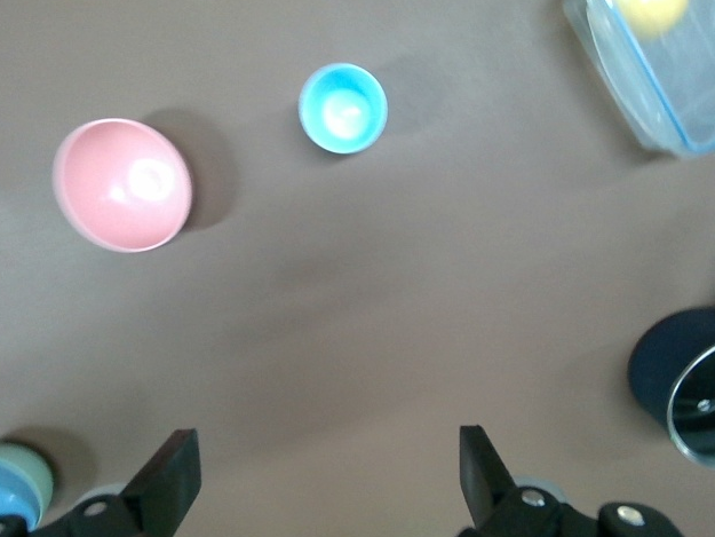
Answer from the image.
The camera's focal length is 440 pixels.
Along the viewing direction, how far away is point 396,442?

59cm

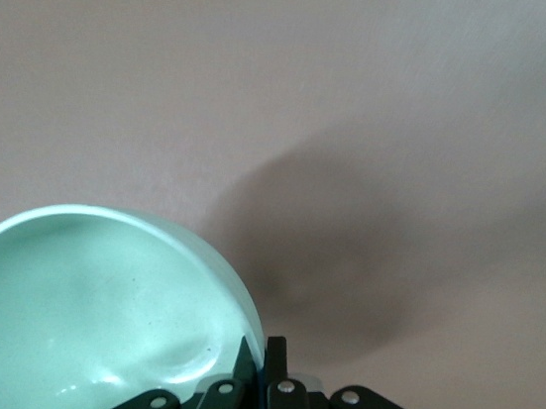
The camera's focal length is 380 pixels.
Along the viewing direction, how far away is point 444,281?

23cm

